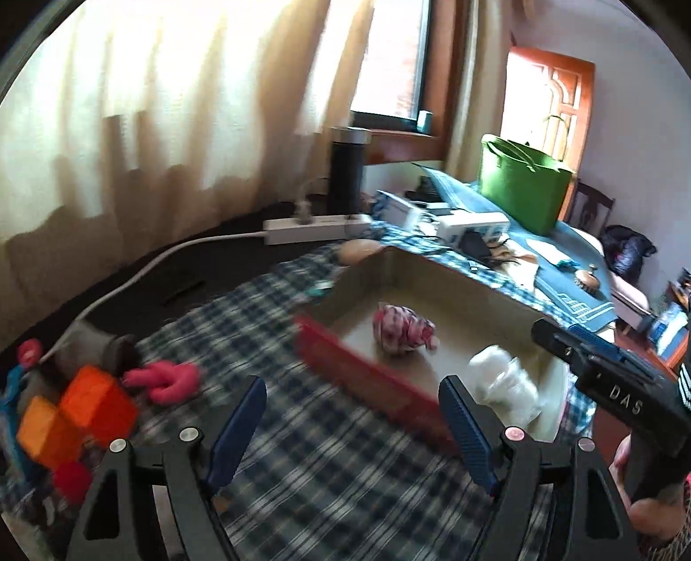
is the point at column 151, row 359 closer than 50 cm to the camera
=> Yes.
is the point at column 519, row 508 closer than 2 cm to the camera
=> No.
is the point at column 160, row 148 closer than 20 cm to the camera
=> No.
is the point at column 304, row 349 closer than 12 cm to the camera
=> No.
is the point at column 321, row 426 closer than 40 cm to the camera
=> Yes.
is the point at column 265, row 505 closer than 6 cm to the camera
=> No.
